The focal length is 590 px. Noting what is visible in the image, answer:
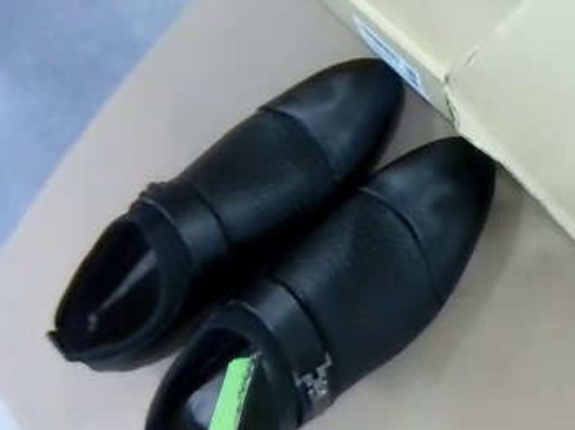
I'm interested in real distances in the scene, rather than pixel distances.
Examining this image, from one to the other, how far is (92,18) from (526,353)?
157.7 centimetres

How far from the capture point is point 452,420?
1.166 ft

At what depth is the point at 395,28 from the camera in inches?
10.27

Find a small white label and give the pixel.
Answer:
(393, 56)

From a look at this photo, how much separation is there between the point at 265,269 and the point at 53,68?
1530 mm

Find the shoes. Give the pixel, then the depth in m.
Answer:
(286, 240), 0.357 m

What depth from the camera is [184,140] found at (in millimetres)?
436

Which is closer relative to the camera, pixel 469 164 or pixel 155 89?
pixel 469 164

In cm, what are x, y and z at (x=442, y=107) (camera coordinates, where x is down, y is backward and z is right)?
(-5.9, -31.4, 8.5)

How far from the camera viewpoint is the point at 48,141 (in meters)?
1.614

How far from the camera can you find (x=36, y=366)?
19.00 inches

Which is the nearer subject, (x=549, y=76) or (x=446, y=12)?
(x=549, y=76)

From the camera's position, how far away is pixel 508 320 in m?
0.346

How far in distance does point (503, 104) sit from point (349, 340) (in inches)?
6.10

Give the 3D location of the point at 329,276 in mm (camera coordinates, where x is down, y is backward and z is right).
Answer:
(34, -327, 23)

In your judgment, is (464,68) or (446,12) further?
(446,12)

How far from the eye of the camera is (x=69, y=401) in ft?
1.532

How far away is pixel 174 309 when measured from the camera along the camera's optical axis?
33.7 centimetres

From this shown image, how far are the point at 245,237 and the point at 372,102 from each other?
112mm
